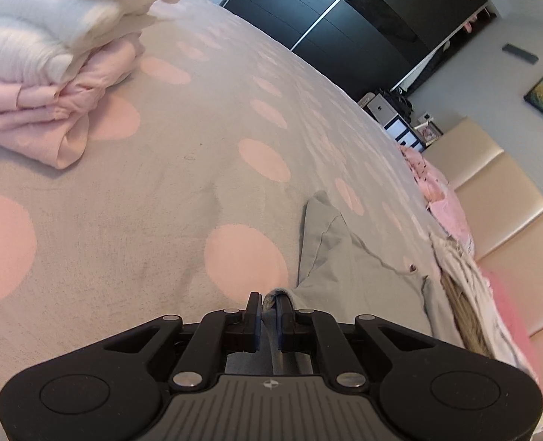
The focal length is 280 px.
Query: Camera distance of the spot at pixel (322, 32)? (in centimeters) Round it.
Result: The camera is 181 centimeters from the spot at pixel (322, 32).
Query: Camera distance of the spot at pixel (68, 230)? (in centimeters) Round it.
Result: The camera is 13 centimeters from the spot at pixel (68, 230).
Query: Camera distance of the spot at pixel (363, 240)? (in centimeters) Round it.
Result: The camera is 37 centimeters from the spot at pixel (363, 240).
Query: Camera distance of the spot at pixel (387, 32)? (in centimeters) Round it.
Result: The camera is 175 centimeters from the spot at pixel (387, 32).
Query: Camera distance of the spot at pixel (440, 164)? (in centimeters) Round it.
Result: The camera is 148 centimeters from the spot at pixel (440, 164).
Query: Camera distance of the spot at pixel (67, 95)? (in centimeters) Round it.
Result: The camera is 12 centimeters from the spot at pixel (67, 95).
